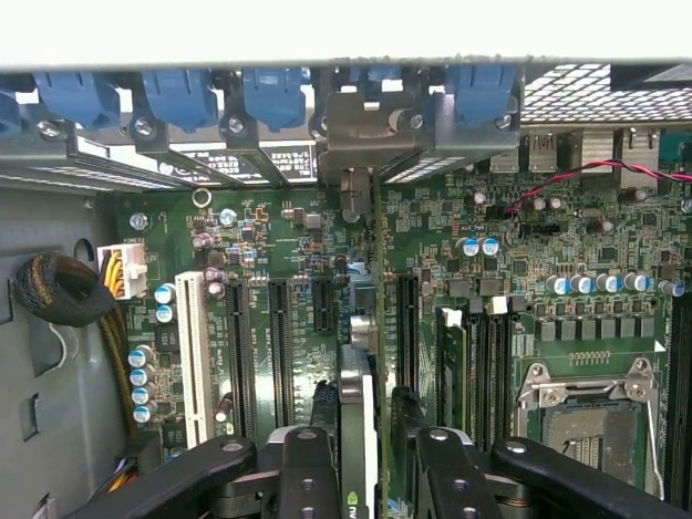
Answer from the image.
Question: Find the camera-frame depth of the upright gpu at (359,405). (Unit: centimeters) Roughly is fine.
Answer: 13 centimeters

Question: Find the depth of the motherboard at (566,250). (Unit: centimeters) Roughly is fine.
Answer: 22 centimeters

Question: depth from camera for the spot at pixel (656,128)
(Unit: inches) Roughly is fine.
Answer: 7 inches

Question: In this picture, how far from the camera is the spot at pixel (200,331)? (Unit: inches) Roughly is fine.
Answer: 8 inches

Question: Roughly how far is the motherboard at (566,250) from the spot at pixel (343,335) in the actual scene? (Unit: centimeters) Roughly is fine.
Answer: 12 centimeters

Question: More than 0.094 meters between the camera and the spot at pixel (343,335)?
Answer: yes

